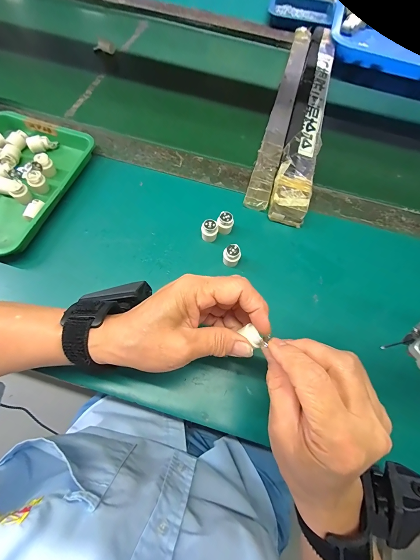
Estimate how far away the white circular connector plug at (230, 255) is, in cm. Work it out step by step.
Edges: (232, 243), (231, 267)
Physical size ≈ 3.0 cm
Apparent size = √((232 - 231)² + (267 - 243)²) = 24 px
Focal length ≈ 260 px
Depth = focal length × physical size / apparent size = 260 × 3.0 / 24 = 32.5 cm
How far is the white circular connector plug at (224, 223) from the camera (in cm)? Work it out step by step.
Edges: (225, 211), (225, 235)
Physical size ≈ 3.1 cm
Apparent size = 235 - 211 = 24 px
Depth = focal length × physical size / apparent size = 260 × 3.1 / 24 = 33.6 cm
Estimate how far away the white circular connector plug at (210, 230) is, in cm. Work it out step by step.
Edges: (209, 218), (209, 242)
Physical size ≈ 3.1 cm
Apparent size = 242 - 218 = 24 px
Depth = focal length × physical size / apparent size = 260 × 3.1 / 24 = 33.6 cm
